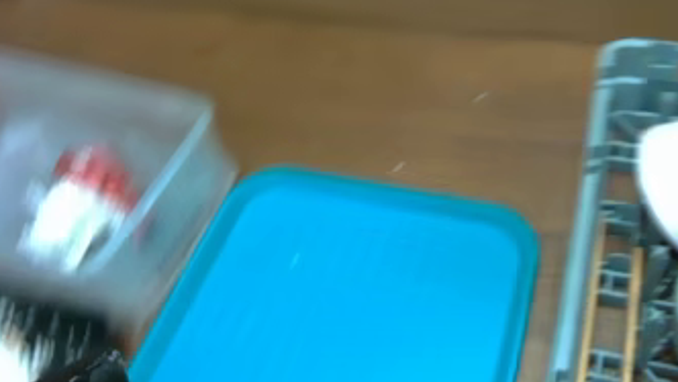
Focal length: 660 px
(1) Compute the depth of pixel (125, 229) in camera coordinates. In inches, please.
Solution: 21.9 in
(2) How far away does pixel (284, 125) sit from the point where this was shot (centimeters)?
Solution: 73.2 cm
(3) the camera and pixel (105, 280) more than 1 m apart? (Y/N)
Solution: N
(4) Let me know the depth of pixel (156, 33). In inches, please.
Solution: 34.6 in
